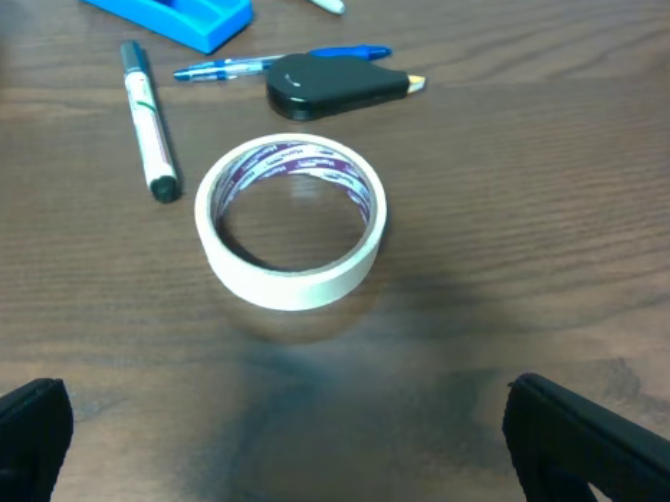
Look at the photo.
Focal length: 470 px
For the TCP to aim directly at the blue pen at pixel (223, 69), the required in-plane correction is 4 cm to the left and 5 cm up.
The forward offset of the blue pen at pixel (223, 69) from the gripper's fingertips along the approach axis is 25 cm.
